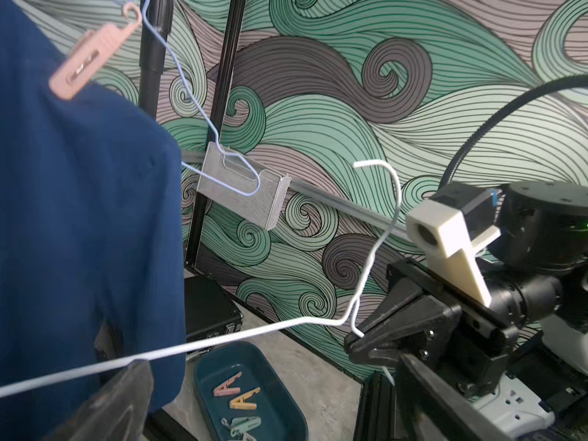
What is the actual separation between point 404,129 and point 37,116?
26.24 inches

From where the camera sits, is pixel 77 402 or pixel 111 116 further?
pixel 77 402

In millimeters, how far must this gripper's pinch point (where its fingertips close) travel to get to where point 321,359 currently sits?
717

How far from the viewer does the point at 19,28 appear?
13.4cm

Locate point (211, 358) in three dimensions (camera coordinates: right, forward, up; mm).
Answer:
(-192, 549, -297)

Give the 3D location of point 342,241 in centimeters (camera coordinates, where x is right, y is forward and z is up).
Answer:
(13.8, 73.9, -6.0)

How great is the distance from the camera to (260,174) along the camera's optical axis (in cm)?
69.9

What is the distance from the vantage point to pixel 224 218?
0.873m

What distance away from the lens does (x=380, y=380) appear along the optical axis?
729 millimetres

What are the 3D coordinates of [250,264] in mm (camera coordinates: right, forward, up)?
(-159, 868, -149)

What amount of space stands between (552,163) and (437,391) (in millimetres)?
680

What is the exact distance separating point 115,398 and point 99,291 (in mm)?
191

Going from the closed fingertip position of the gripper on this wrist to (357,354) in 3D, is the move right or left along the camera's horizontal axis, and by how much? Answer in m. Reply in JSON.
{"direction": "right", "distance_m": 0.058}

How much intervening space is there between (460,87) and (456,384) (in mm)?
591

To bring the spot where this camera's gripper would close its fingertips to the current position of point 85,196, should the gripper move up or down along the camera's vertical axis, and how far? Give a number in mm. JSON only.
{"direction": "up", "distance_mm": 70}

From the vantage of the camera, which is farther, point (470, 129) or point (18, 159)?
point (470, 129)

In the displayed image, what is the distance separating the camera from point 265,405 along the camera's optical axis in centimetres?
54.0

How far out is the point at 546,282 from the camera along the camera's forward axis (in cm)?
23.7

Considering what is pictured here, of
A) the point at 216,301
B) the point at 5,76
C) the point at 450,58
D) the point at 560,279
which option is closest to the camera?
the point at 5,76

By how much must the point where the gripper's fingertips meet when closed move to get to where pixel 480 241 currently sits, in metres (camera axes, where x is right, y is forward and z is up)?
(0.141, 0.096, 0.038)

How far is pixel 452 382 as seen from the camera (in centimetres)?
21.3

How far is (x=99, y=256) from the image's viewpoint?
0.197 meters

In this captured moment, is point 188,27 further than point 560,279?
Yes

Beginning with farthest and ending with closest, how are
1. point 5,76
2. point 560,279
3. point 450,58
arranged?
1. point 450,58
2. point 560,279
3. point 5,76

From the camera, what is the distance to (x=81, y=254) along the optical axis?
19.1cm

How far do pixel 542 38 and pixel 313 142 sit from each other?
0.480 metres

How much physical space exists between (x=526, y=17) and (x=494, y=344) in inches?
25.29
